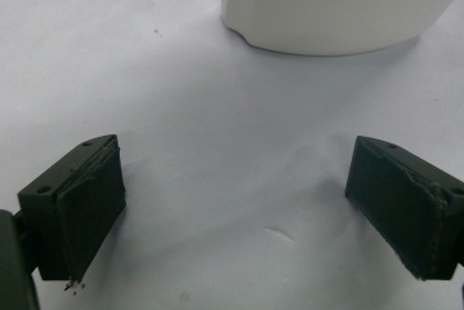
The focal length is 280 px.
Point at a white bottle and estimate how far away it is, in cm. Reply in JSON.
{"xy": [307, 27], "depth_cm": 11.7}
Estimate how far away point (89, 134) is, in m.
0.112
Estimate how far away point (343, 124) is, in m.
0.116
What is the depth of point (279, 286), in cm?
9.1
